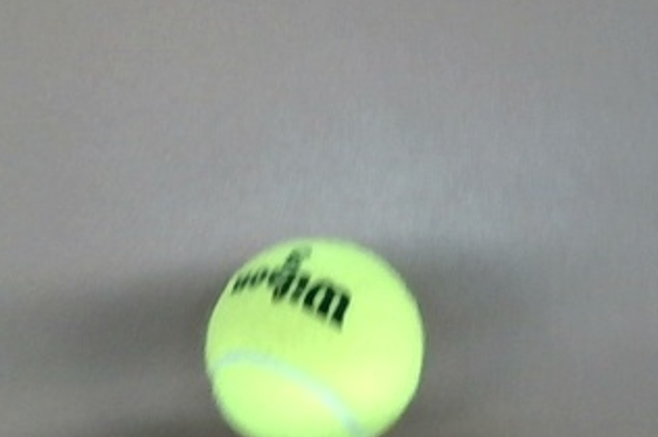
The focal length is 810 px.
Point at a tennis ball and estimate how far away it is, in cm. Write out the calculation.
Location: (311, 346)
Edge pixels: (234, 429), (393, 270)
Apparent span = sqrt((393 - 234)**2 + (429 - 270)**2) = 225 px
Real span ~ 7.2 cm
Depth = focal length * real span / apparent span = 810 * 7.2 / 225 = 25.9 cm
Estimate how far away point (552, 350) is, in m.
0.29
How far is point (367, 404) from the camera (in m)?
0.25
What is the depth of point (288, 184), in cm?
29.5
